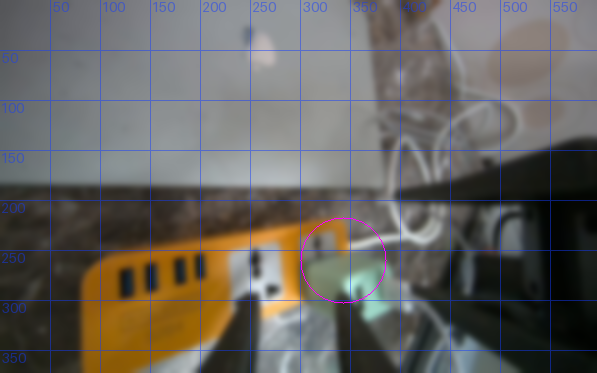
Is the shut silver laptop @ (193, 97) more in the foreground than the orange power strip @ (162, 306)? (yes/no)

No

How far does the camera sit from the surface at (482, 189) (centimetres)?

10.4

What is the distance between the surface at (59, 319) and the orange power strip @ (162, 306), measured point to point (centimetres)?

5.3

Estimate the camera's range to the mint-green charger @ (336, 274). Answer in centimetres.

11.5

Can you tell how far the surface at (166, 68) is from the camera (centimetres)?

13.1

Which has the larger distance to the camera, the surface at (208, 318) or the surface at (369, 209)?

surface at (369, 209)

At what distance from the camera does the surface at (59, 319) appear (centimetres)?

10.3

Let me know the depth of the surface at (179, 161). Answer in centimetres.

12.9

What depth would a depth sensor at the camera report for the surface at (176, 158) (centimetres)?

12.8

